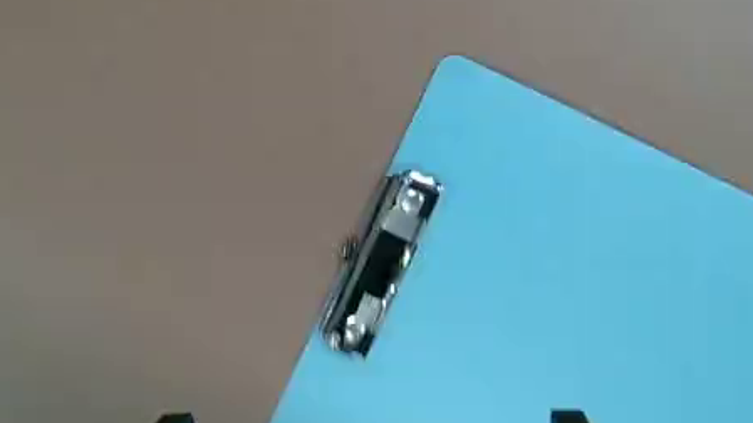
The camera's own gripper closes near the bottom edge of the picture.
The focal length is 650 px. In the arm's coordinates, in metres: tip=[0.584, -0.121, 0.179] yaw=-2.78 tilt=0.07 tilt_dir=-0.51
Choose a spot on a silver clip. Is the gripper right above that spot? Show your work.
Silver clip: pixel (376, 255)
Where the gripper would land: (415, 279)
Gap right in the image ≈ -0.020 m
Gap up in the image ≈ 0.012 m
Image right, in the arm's axes = (cos(yaw), sin(yaw)) = (cos(-2.78), sin(-2.78)) = (-0.935, -0.354)
Image up, in the arm's axes = (-sin(yaw), cos(yaw)) = (0.354, -0.935)
Move = gap right × image right + gap up × image up = -0.020 × (-0.935, -0.354) + 0.012 × (0.354, -0.935) = (0.023, -0.004) m
Goal = tip + move = (0.584, -0.121) + (0.023, -0.004) = (0.607, -0.125) m
Length of the move = √(0.023² + (-0.004)²) = 0.023 m
Lined up (within 0.02 m)? 0.023 ≥ 0.02, so no
